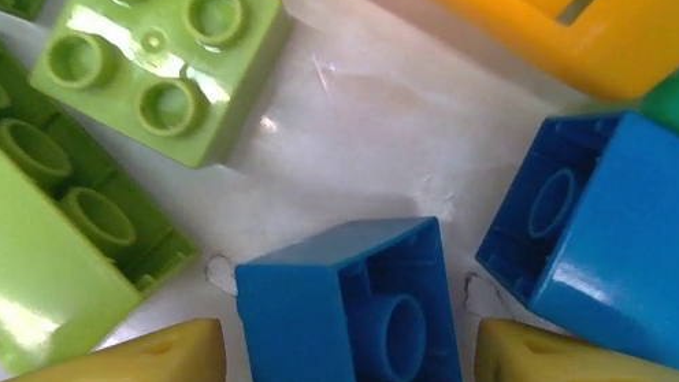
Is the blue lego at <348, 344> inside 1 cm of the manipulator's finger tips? no
